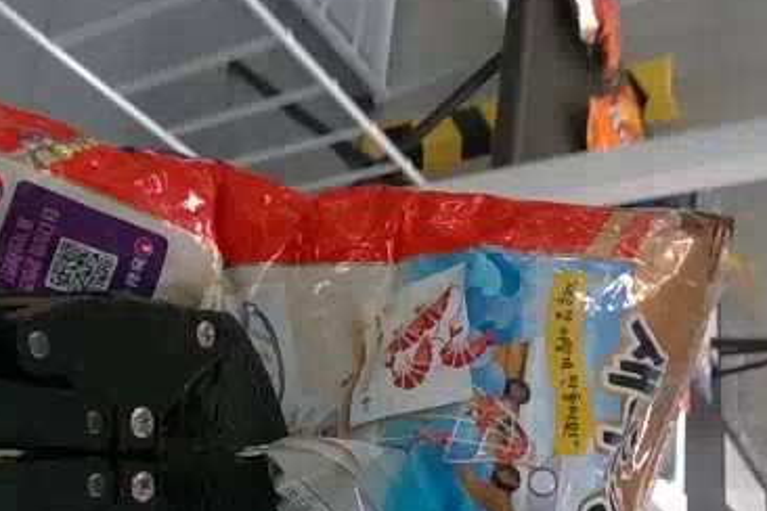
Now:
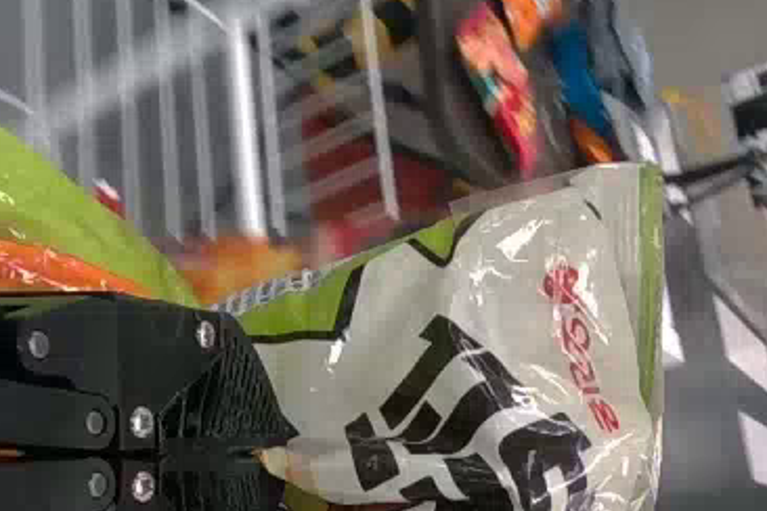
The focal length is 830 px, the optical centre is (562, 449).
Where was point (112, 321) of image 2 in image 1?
on the gripper
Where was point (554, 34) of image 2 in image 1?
hidden
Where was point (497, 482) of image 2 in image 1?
moved
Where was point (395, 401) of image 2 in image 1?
moved
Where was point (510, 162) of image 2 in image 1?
hidden
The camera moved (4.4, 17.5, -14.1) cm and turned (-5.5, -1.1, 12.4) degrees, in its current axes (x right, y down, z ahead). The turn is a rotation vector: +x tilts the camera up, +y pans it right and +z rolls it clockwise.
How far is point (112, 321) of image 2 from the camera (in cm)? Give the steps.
In image 1: it moves with the camera, so can't triangulate
Depth by eye ≈ 12.4 cm
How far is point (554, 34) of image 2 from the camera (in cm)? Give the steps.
In image 1: hidden, so can't triangulate
Depth by eye ≈ 155.5 cm
